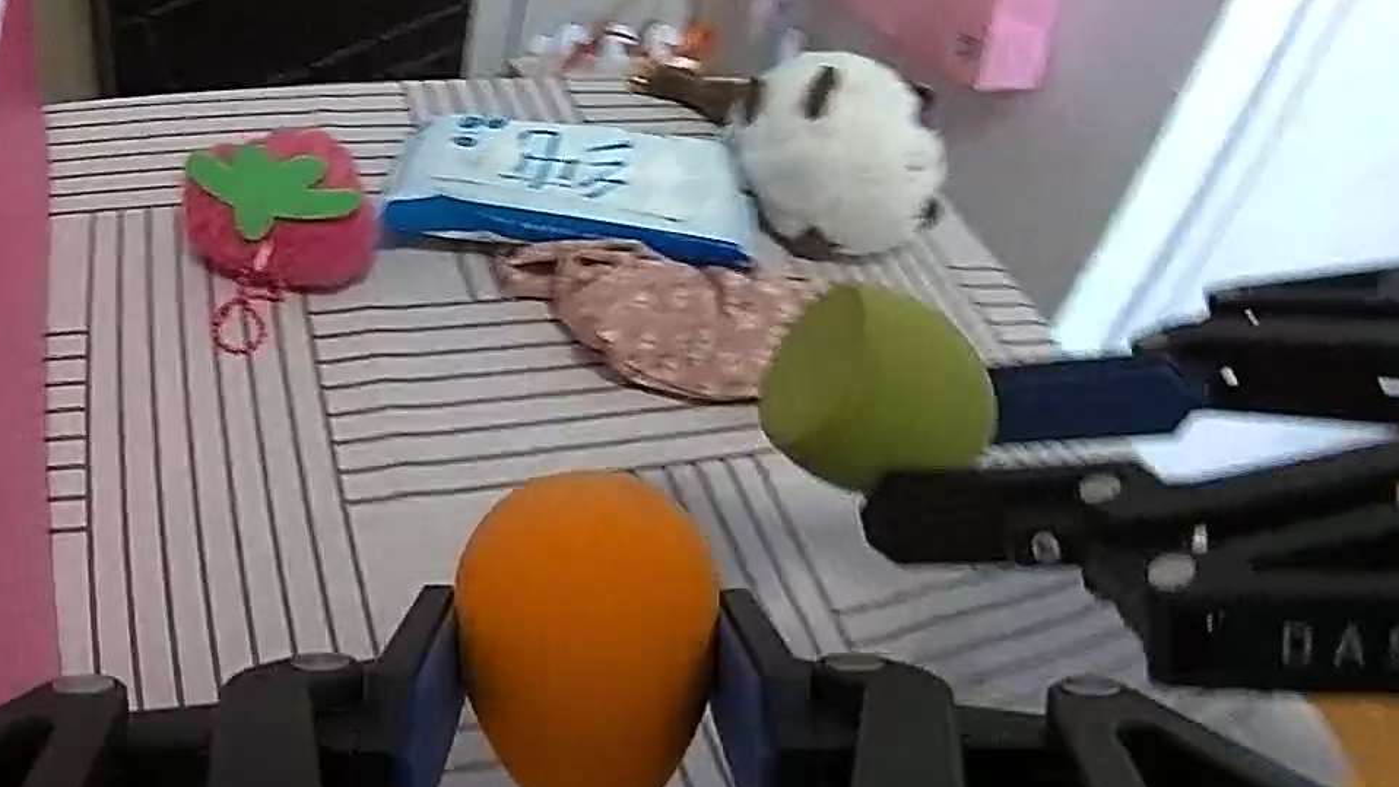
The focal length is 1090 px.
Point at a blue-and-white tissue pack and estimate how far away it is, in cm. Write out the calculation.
Location: (478, 175)
Opposite edges: (397, 169), (752, 205)
Span in pixels = √((752 − 397)² + (205 − 169)²) = 357 px
Actual span ≈ 11.8 cm
Depth = focal length × actual span / span in pixels = 1090 × 11.8 / 357 = 36.0 cm
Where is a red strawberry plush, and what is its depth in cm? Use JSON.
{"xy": [275, 209], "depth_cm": 31.2}
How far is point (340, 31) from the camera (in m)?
0.903
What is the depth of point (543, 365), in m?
0.331
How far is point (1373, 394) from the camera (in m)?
0.165
